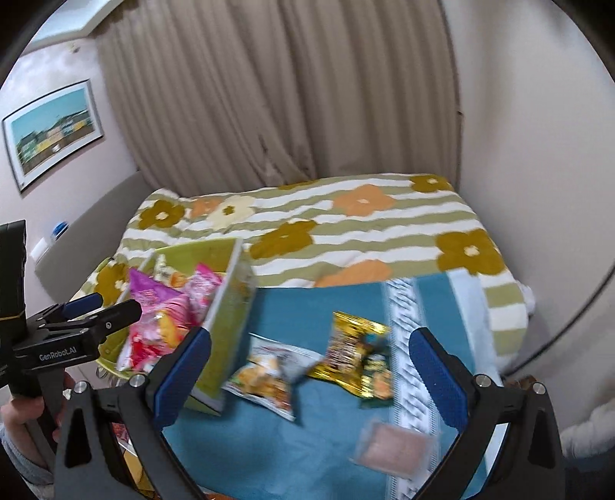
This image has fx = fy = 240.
For this image, is the camera closer to the point at 266,103 or not, when compared with the point at 253,329?
[a] Yes [b] No
b

For this image, is the camera closer to the point at 481,261 or not, when compared with the point at 452,157?
[a] No [b] Yes
b

Given 96 inches, is the point at 230,199 nearer the camera than that?
[a] Yes [b] No
a

Could you work out the distance between the point at 230,199 and the point at 266,103?
[a] 64.5 inches [b] 110.2 inches [c] 37.8 inches [d] 22.1 inches
d

Is the point at 293,157 nearer than 30 inches to the camera or not?
[a] Yes [b] No
b

how far between the point at 462,119 and the point at 481,261
[a] 15.7 inches [b] 33.9 inches
b

what depth is the point at 462,119 at
[a] 59.5 inches [b] 101.4 inches [c] 20.5 inches [d] 34.9 inches
d

Kindly provide the distance between the point at 452,157 and the point at 253,329.
[a] 110.6 inches [b] 53.2 inches
b

